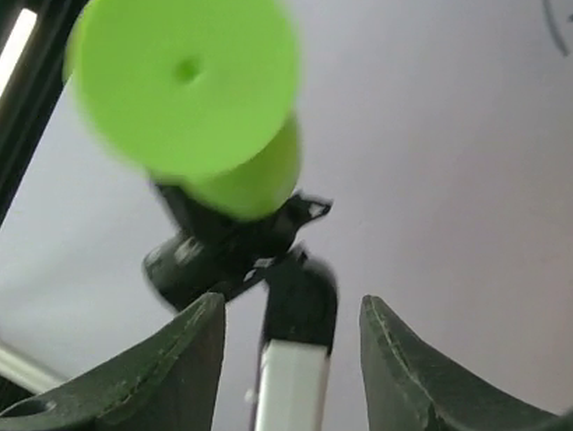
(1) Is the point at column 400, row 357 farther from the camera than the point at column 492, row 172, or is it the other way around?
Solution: point at column 492, row 172
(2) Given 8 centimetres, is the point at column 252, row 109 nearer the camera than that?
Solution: no
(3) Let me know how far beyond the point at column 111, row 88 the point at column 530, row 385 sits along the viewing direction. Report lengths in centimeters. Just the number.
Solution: 56.5
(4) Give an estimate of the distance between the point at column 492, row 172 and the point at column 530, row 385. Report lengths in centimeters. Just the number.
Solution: 31.0
